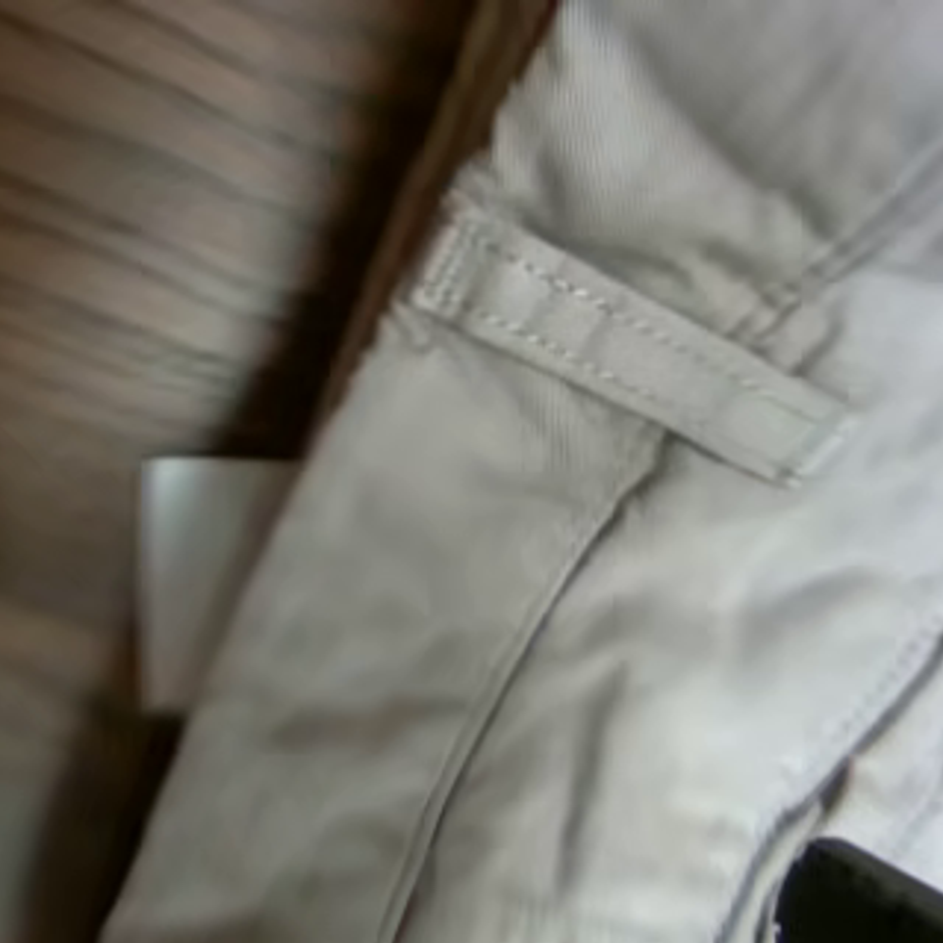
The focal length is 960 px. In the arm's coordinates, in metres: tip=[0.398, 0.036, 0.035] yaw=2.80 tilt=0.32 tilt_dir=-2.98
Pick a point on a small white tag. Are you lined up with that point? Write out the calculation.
Small white tag: at (184, 576)
Spot straight below the gripper: (241, 686)
Gap right in the picture ≈ -0.007 m
Gap up in the picture ≈ 0.016 m
Picture right, in the arm's axes = (cos(yaw), sin(yaw)) = (cos(2.80), sin(2.80)) = (-0.942, 0.335)
Picture up, in the arm's axes = (-sin(yaw), cos(yaw)) = (-0.335, -0.942)
Move = gap right · picture right + gap up · picture up = -0.007 · (-0.942, 0.335) + 0.016 · (-0.335, -0.942) = (0.001, -0.017) m
Target = tip + move = (0.398, 0.036) + (0.001, -0.017) = (0.399, 0.019) m
Length of the move = √(0.001² + (-0.017)²) = 0.017 m
Lined up (within 0.02 m)? 0.017 < 0.02, so yes
